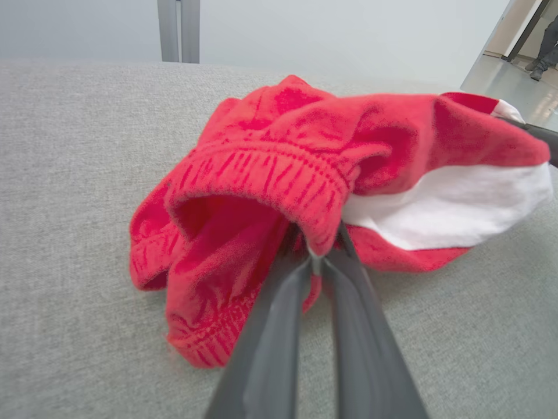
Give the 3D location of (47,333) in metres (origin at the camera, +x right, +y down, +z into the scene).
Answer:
(-0.099, 0.053, 0.129)

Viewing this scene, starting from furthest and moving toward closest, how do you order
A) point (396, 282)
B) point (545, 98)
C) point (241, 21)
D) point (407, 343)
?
1. point (545, 98)
2. point (241, 21)
3. point (396, 282)
4. point (407, 343)

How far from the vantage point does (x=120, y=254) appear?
0.157 metres

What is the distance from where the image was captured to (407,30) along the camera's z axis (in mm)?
757

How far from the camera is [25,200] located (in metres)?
0.168

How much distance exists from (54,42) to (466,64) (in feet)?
3.812

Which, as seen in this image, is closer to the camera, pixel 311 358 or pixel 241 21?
pixel 311 358

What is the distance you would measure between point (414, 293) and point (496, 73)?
3769 mm

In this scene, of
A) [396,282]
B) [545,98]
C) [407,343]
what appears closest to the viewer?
[407,343]

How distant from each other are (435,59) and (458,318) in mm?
973

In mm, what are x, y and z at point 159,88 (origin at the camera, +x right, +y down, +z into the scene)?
(-115, -117, 282)

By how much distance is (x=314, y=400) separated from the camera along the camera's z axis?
132mm

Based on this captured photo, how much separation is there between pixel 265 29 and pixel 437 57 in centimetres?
60.0

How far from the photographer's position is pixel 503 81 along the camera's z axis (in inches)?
102.12

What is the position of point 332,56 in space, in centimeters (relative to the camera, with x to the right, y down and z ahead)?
(14.3, -41.1, 73.8)

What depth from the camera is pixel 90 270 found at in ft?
0.487

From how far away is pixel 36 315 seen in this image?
0.132 m

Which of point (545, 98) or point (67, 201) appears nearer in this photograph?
point (67, 201)

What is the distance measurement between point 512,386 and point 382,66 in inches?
34.10

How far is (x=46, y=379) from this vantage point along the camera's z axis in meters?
0.119

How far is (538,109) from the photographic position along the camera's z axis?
2197 millimetres

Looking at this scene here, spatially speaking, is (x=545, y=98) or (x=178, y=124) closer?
(x=178, y=124)

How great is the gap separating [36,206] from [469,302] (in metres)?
0.272
